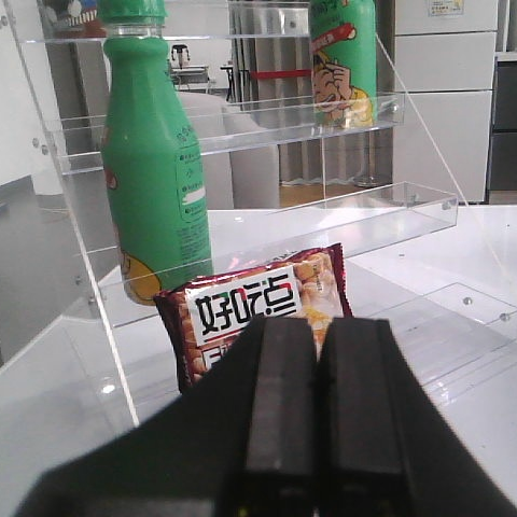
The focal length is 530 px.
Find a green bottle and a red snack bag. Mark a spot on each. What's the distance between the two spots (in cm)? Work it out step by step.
Green bottle: at (151, 150), depth ≈ 34.3 cm
Red snack bag: at (206, 312), depth ≈ 34.3 cm
Gap in the image plane ≈ 11.1 cm
Depth gap = 34.3 − 34.3 = 0.0 cm
Total distance = √(gap in the image plane² + depth gap²) = √(11.1² + 0.0²) = 11.1 cm
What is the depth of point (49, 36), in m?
0.440
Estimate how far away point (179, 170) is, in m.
0.354
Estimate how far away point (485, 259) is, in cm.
69.5
